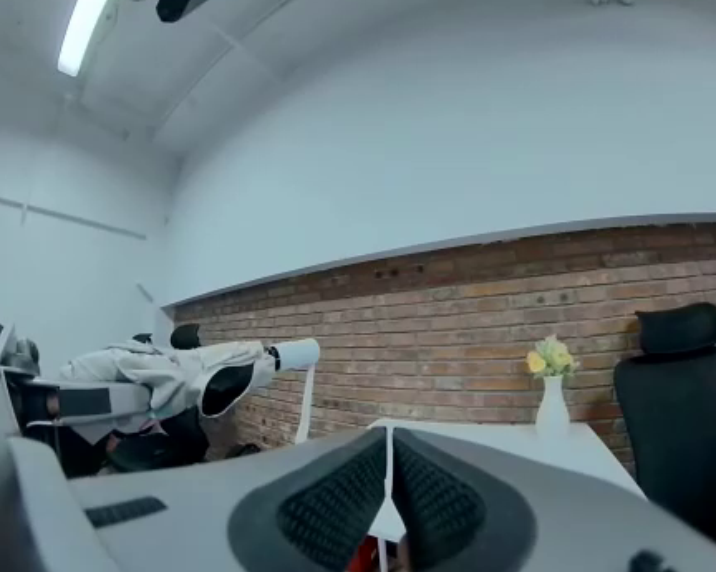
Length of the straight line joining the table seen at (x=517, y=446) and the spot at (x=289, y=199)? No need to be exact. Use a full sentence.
A straight line from the table seen at (x=517, y=446) to the spot at (x=289, y=199) would be 152 centimeters long.
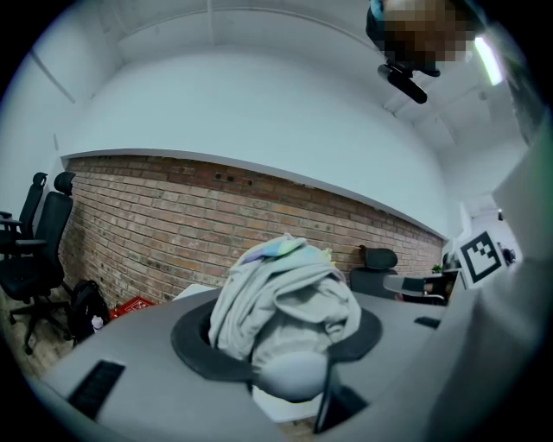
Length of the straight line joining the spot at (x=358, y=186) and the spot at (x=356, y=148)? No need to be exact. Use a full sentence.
A straight line from the spot at (x=358, y=186) to the spot at (x=356, y=148) would be 32 centimeters long.
